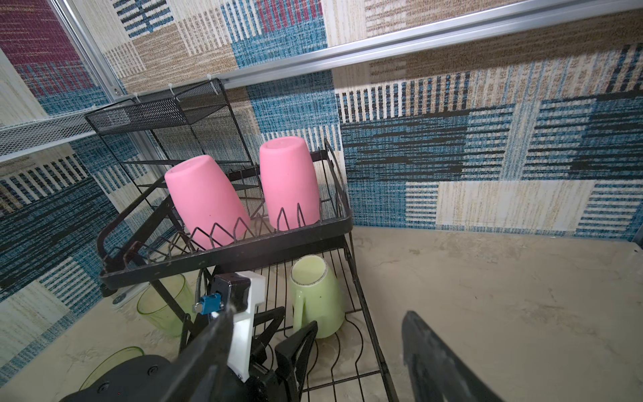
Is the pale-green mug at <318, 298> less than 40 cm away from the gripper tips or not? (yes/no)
yes
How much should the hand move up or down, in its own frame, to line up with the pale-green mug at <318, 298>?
down 18.0 cm
